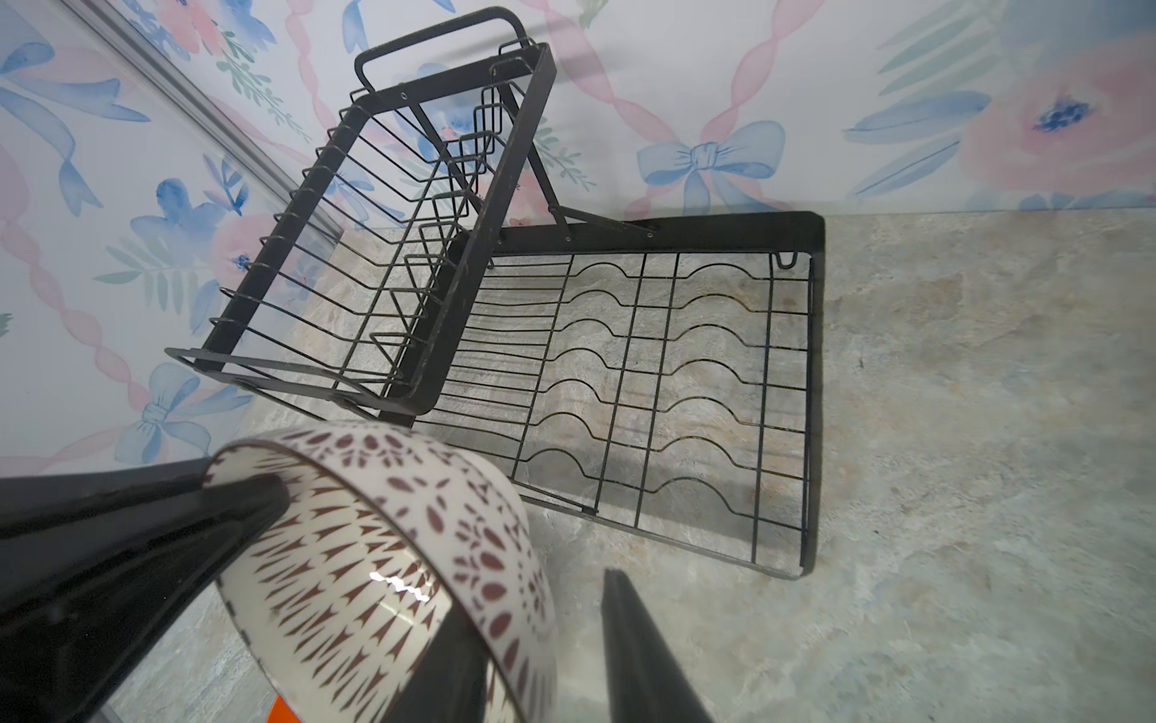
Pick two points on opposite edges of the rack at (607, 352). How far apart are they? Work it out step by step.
Real size ≈ 48.7 cm
Edges: (305, 173), (821, 373)
Apparent size = √((821 - 305)² + (373 - 173)²) = 553 px
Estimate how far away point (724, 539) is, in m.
0.340
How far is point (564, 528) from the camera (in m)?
0.388
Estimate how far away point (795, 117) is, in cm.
36.3
